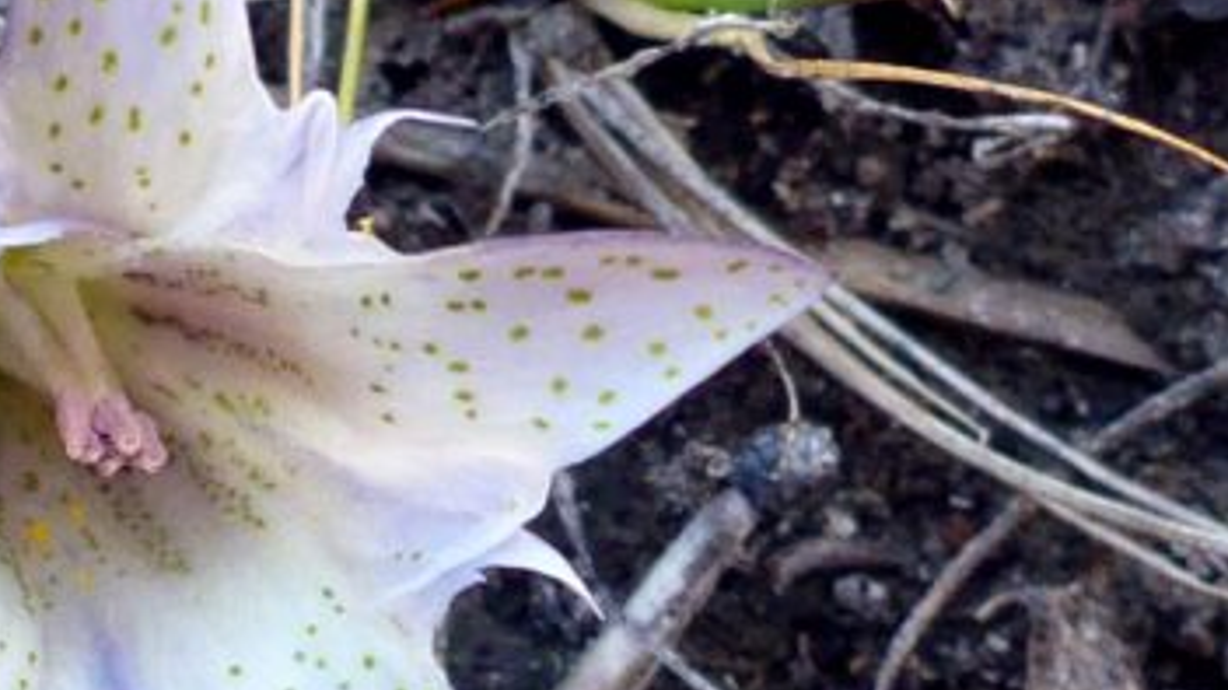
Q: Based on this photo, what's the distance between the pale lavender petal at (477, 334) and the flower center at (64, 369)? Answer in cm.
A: The Euclidean distance from the pale lavender petal at (477, 334) to the flower center at (64, 369) measures 1.5cm.
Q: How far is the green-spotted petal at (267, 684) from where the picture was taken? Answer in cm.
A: Seen from the camera, the green-spotted petal at (267, 684) lies at a depth of 12.6cm.
